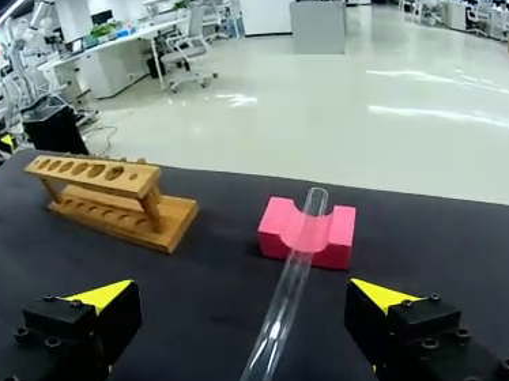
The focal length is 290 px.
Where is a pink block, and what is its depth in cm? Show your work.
Pixel: (330, 241)
Edge pixels: (259, 227), (351, 239)
Span in the image = sqrt((351 - 259)**2 + (239 - 227)**2) = 93 px
Actual span ~ 7.7 cm
Distance from the camera = focal length * actual span / span in the image = 290 * 7.7 / 93 = 24.0 cm
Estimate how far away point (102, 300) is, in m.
0.082
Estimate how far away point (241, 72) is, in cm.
322.1
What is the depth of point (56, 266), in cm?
27.7
